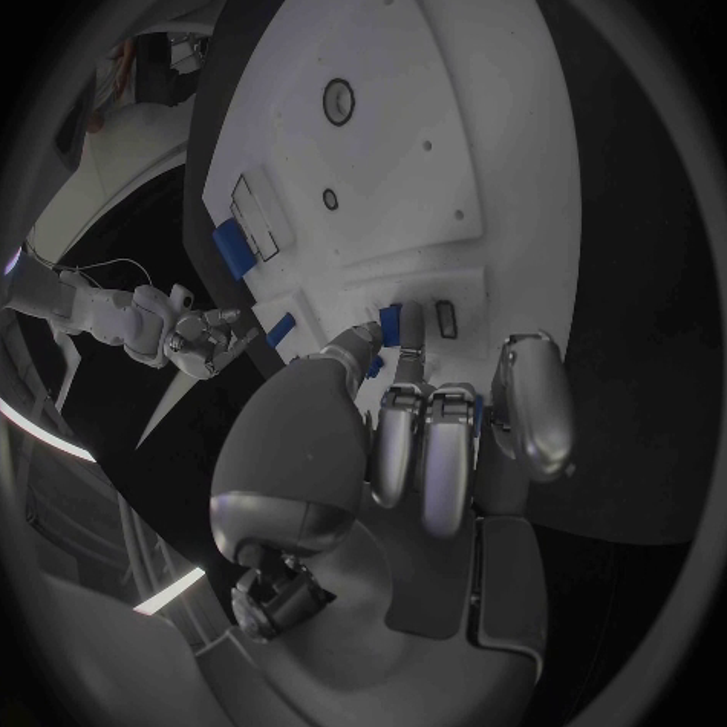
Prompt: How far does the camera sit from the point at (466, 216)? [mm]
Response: 84

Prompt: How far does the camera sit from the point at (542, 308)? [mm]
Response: 89

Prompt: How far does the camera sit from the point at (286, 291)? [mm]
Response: 240

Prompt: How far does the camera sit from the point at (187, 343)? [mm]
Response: 297

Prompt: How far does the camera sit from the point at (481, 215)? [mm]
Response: 84

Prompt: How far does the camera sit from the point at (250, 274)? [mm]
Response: 277

